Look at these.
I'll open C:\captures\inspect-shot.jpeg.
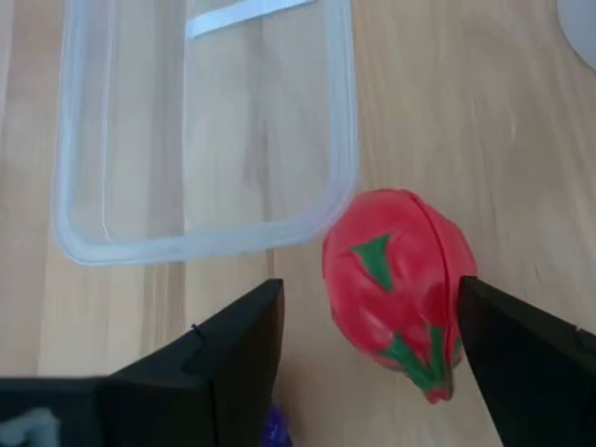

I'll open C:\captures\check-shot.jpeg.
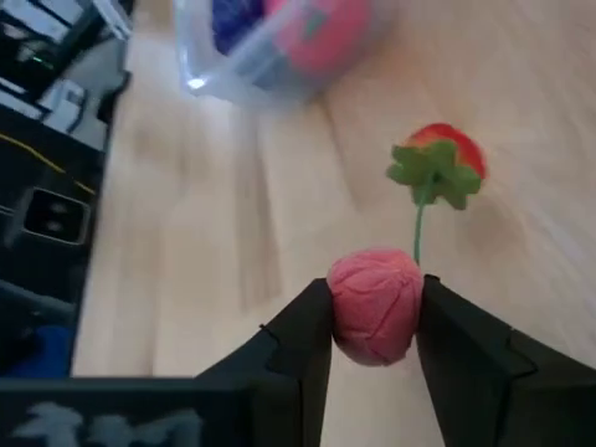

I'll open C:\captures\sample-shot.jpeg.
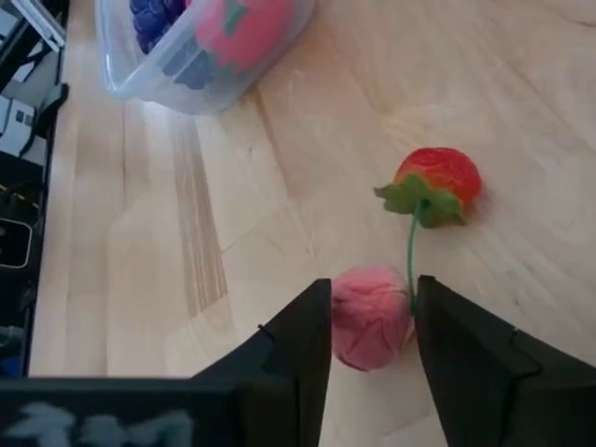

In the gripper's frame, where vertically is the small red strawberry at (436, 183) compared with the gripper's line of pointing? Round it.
up 1 inch
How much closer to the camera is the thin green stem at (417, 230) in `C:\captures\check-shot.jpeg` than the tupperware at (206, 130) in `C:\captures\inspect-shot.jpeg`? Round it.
2 inches
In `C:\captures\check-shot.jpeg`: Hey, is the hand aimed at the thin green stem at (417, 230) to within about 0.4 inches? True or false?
false
